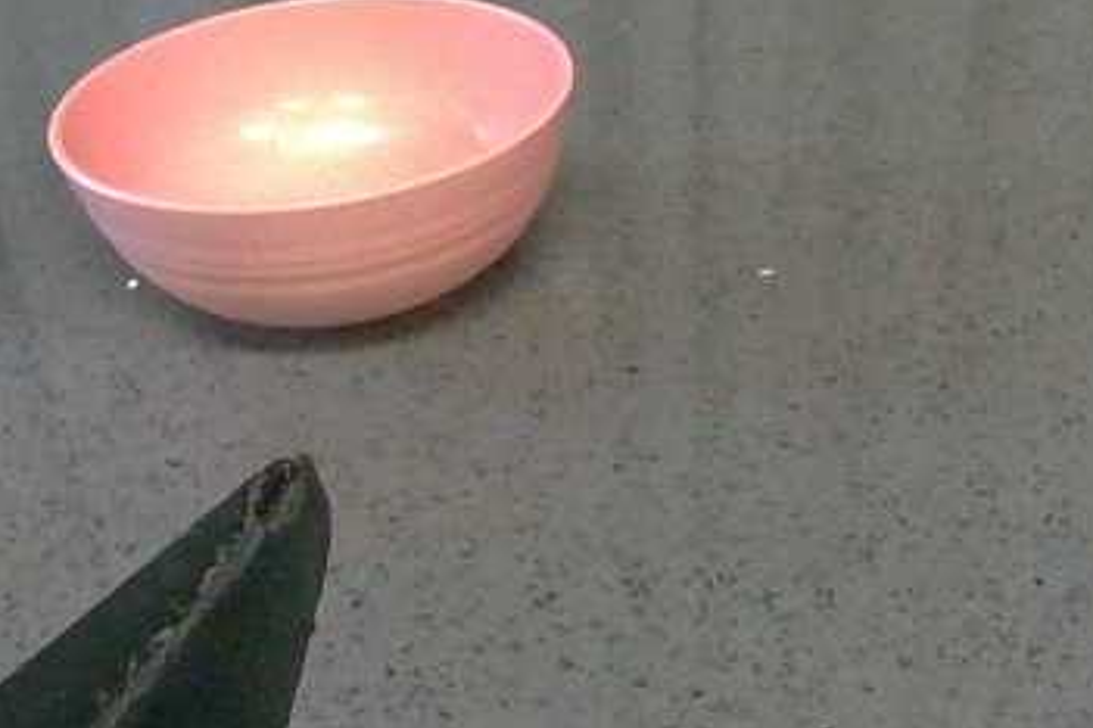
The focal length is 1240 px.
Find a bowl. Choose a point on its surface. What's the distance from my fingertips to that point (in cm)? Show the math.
Where the fingertips would meet: at (787, 482), depth ≈ 10.0 cm
Bowl: at (312, 157), depth ≈ 39.0 cm
Ahead = object depth − fingertip depth = 39.0 − 10.0 = 29.0 cm
Right of the fingertips ≈ -12.6 cm
Down from the fingertips ≈ -3.7 cm
Distance = √(ahead² + right² + down²) = √(29.0² + (-12.6)² + (-3.7)²) = 31.8 cm
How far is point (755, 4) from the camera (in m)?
0.523
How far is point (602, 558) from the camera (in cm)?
25.0
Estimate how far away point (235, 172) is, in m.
0.378
